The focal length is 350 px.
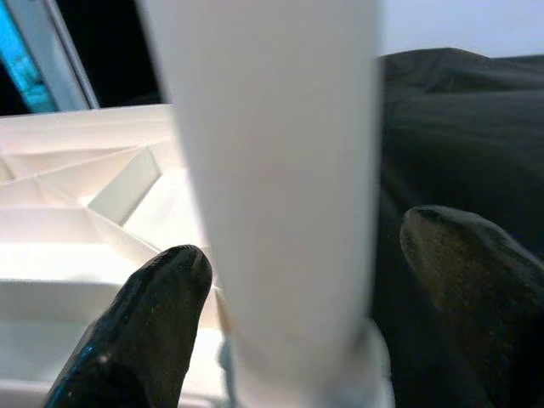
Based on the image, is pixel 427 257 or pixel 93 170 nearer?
pixel 427 257

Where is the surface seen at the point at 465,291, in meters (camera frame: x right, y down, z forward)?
(0.041, 0.019, 0.072)

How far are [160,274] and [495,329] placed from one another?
69mm

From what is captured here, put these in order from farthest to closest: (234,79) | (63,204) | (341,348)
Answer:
(63,204) → (341,348) → (234,79)

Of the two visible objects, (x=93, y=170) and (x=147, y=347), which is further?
(x=93, y=170)

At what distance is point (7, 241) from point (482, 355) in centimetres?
29.1

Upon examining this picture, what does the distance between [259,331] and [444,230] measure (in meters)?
0.05

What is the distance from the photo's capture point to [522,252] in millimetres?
69

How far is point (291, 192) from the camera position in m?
0.06

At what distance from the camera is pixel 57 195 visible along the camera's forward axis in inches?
10.41

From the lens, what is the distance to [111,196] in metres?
0.27

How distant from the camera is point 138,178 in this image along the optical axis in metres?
0.31

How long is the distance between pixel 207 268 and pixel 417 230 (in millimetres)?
58

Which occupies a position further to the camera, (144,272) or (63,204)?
(63,204)

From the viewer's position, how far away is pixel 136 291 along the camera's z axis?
6.9cm

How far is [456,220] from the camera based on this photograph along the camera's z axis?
0.259ft

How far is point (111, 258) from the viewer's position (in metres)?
0.23

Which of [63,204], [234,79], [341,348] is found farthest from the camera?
[63,204]

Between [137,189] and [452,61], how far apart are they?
1.558ft

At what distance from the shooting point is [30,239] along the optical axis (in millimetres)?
243

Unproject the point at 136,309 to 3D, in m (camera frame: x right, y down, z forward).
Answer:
(-0.026, 0.021, 0.065)

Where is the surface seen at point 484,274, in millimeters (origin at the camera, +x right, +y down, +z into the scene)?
(42, 15, 67)
